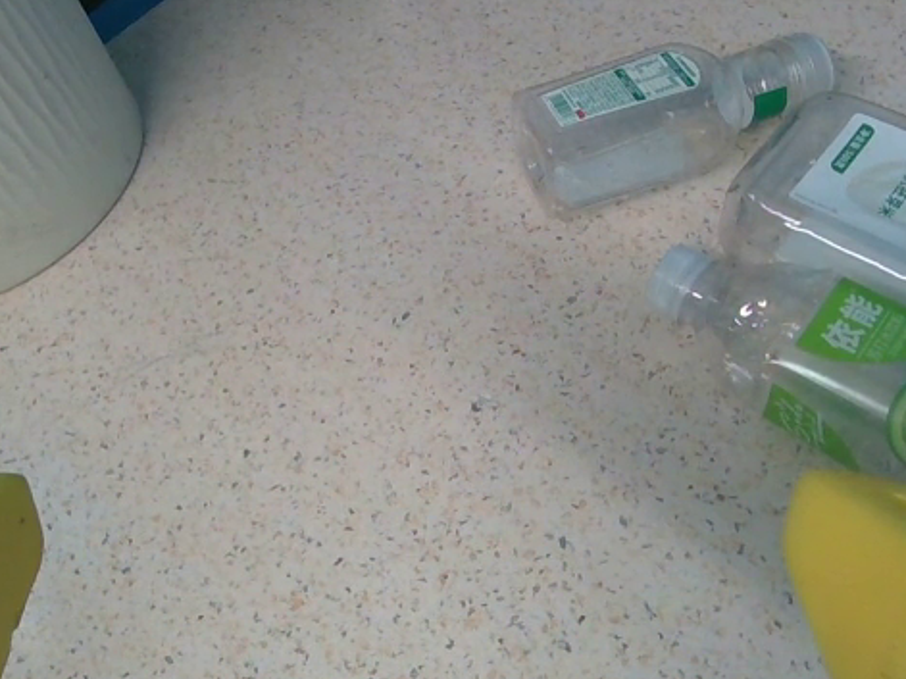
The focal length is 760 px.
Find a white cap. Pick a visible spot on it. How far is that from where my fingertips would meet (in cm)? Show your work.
Where the fingertips would meet: pixel (408, 510), depth ~ 9.3 cm
White cap: pixel (683, 266), depth ~ 32.7 cm
Forward = object depth - fingertip depth = 32.7 - 9.3 = 23.4 cm
Right of the fingertips ~ 12.3 cm
Down from the fingertips ~ -1.9 cm
Straight-line distance = sqrt(forward**2 + right**2 + down**2) = sqrt(23.4**2 + 12.3**2 + (-1.9)**2) = 26.5 cm
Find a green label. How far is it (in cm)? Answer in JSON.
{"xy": [785, 410], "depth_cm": 28.8}
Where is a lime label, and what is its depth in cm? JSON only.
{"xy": [858, 327], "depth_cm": 27.9}
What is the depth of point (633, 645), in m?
0.282
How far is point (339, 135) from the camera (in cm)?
49.0
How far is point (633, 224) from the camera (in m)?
0.397
